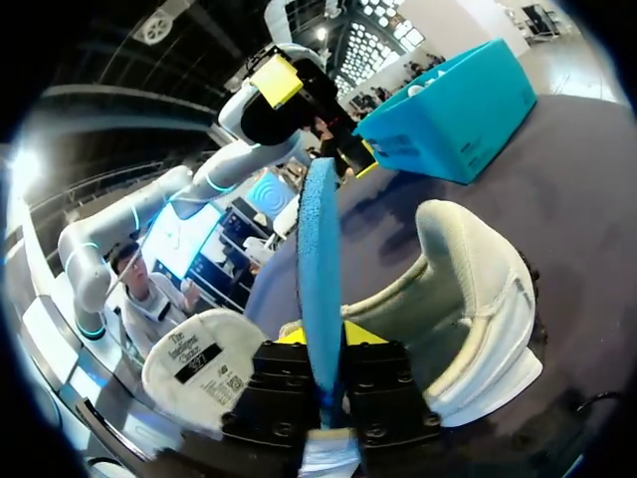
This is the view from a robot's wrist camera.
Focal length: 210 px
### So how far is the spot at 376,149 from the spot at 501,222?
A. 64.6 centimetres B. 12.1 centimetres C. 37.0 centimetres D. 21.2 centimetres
C.

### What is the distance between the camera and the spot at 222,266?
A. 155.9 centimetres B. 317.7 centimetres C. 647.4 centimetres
B.

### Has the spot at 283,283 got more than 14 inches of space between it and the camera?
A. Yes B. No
A.

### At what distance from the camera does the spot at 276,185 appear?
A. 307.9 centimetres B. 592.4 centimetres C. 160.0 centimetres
A.

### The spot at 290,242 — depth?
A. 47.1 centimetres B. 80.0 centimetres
B.

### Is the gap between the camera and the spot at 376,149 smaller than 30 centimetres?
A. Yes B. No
B.

